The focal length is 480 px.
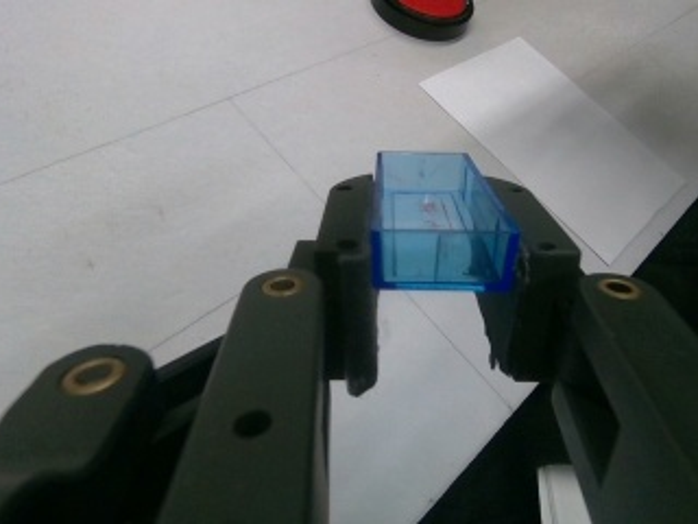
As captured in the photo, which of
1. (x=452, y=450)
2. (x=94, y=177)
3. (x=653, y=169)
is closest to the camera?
(x=452, y=450)

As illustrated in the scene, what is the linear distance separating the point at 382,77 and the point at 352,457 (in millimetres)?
206

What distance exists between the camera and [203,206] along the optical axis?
21.0 centimetres

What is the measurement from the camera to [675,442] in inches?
1.87

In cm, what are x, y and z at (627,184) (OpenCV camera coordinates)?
(16.8, -4.7, 27.0)

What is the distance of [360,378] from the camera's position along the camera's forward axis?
91mm

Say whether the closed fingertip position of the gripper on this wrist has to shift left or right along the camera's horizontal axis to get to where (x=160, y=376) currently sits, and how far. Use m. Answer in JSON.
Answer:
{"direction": "left", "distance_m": 0.043}

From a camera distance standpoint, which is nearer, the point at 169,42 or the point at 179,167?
the point at 179,167

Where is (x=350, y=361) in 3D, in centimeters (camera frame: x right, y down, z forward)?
(0.0, 1.9, 8.9)

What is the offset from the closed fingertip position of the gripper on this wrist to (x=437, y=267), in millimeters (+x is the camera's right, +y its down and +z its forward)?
(2, 6, -18)

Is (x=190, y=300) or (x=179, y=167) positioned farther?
(x=179, y=167)

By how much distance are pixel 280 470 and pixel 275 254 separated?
0.160m

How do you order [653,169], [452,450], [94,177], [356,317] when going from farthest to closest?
[653,169] → [94,177] → [452,450] → [356,317]

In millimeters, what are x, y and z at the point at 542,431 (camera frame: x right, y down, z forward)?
(81, 71, 192)

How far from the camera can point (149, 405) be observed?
0.064m

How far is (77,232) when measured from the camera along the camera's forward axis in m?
0.194

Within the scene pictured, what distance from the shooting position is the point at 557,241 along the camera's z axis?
85 millimetres

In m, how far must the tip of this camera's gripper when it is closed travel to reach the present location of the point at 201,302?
0.110

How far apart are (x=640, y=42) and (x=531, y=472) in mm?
350

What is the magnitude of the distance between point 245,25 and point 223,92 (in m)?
0.056

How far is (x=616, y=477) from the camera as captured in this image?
0.202 ft

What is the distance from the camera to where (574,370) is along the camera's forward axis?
0.081 metres

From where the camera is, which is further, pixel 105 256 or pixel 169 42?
pixel 169 42

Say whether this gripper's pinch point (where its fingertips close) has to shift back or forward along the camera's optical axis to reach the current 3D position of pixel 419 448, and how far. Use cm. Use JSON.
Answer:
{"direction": "forward", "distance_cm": 6.9}

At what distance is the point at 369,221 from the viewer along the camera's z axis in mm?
93

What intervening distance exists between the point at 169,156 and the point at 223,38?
0.287ft
